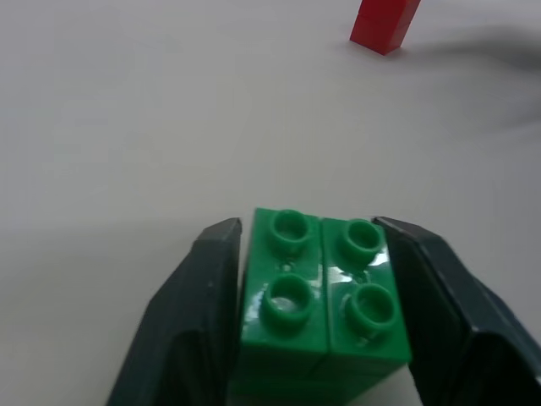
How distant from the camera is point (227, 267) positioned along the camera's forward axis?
0.073 m

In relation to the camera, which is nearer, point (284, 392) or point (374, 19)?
point (284, 392)

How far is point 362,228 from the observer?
0.267 feet

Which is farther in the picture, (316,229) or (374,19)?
(374,19)

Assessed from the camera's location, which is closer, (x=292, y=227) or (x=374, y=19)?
(x=292, y=227)

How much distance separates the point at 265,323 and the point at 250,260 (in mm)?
15

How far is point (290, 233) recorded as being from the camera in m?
0.082

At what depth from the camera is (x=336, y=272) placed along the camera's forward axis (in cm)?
7.6

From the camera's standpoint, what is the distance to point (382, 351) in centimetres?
6.6

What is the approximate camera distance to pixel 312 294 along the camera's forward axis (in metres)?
0.068

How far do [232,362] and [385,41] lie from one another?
23.1 centimetres

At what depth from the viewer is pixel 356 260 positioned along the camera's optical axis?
0.077m

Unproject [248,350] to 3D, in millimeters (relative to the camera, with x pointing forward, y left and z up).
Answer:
(66, 4, -29)

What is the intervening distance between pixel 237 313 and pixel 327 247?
0.026 metres

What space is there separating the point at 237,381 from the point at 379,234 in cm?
4.8

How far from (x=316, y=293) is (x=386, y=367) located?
2.1 centimetres

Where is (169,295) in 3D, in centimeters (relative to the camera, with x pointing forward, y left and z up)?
(6.3, 1.9, -1.7)

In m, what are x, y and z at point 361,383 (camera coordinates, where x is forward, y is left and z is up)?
(0.076, -0.021, -0.041)

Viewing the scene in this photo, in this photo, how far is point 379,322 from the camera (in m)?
0.069

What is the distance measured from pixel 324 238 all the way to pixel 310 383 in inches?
1.33

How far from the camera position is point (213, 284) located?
0.064 metres
